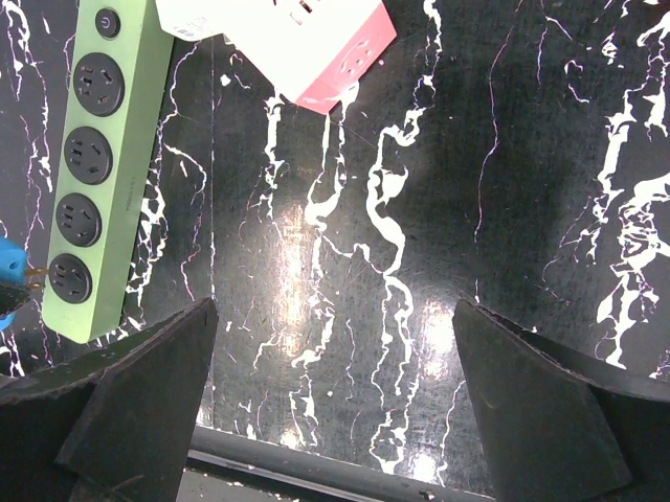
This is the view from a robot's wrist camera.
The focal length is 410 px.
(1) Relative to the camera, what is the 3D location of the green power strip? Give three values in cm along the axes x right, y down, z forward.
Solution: (-14.0, -8.6, 25.0)
